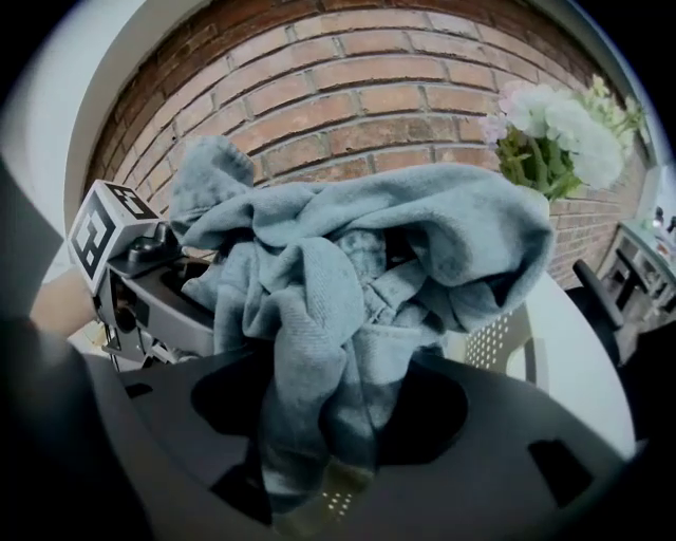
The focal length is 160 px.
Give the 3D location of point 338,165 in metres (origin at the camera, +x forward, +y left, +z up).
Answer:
(0.250, -0.008, 0.182)

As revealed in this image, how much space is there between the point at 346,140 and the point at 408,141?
0.346ft

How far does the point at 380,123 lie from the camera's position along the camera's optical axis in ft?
0.661

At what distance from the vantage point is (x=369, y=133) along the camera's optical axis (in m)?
0.214

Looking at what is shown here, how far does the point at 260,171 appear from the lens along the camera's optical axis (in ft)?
0.846

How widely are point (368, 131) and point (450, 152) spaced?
0.157 metres

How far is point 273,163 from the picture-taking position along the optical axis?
24.9cm

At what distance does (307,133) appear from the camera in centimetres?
21.8

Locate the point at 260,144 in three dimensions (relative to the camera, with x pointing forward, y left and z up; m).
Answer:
(0.227, 0.131, 0.223)

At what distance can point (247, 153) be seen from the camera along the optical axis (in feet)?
0.774

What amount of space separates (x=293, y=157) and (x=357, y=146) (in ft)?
0.372

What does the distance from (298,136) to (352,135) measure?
91 millimetres

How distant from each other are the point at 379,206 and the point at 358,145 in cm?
23.8

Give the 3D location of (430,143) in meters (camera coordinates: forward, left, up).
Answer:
(0.210, -0.169, 0.221)

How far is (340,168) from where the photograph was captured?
25.4 centimetres

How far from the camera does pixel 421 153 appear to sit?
0.224 metres

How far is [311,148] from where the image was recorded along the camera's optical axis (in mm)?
234
